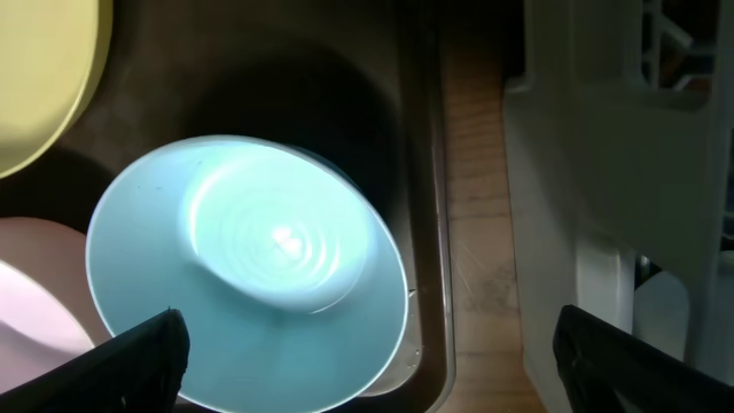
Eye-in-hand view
Current distance from fingertips to the yellow plate at <54, 30>? Use a full sentence. Answer: Measured from the fingertips, the yellow plate at <54, 30> is 17.3 centimetres away.
